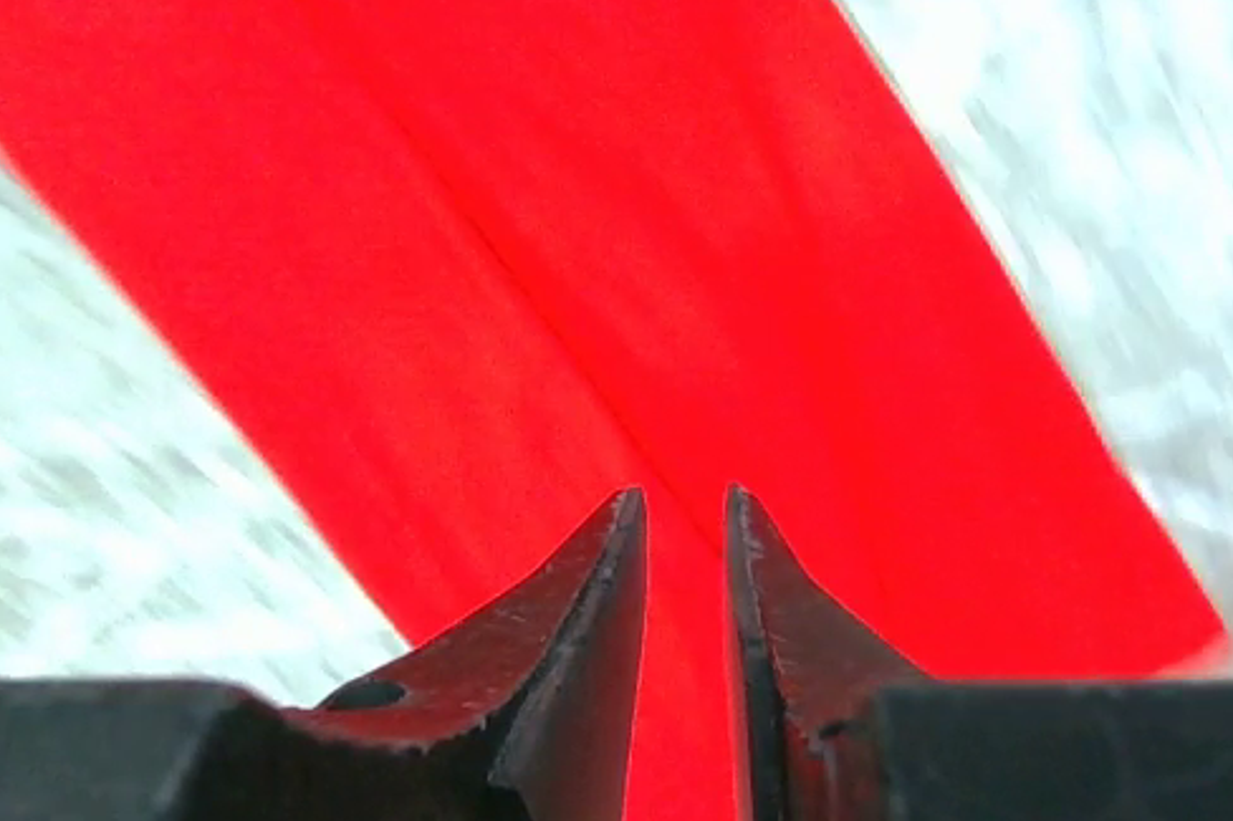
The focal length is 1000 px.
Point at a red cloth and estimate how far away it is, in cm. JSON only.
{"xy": [458, 112], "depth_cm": 29.0}
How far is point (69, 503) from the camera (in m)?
0.341
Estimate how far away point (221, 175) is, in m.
0.295
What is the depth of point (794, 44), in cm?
27.9
